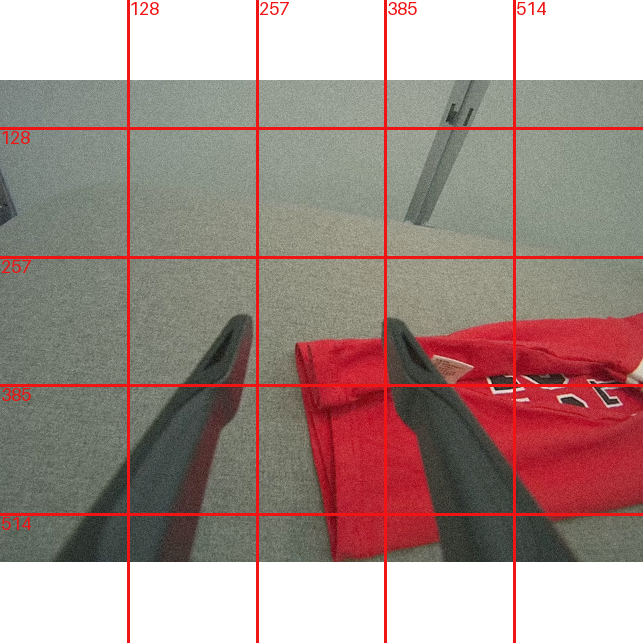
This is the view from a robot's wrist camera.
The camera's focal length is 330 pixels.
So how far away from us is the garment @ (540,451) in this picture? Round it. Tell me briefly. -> The distance between the lens and the garment @ (540,451) is 21 cm.
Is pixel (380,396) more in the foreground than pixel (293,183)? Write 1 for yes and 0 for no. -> 1
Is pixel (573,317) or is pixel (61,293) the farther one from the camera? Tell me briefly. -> Out of pixel (573,317) and pixel (61,293), the one further from the camera is pixel (573,317).
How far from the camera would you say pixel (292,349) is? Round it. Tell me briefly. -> Along the camera's viewing axis, pixel (292,349) is 24 cm out.
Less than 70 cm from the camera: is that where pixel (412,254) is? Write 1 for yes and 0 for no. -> 1
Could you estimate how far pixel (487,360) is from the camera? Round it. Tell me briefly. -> Pixel (487,360) has a depth from the camera of 24 cm.
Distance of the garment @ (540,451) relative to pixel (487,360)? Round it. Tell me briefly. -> Going straight from pixel (487,360) to the garment @ (540,451) covers 6 cm.
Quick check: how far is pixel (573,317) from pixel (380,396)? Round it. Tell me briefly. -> A string stretched from pixel (573,317) to pixel (380,396) would measure 26 cm.
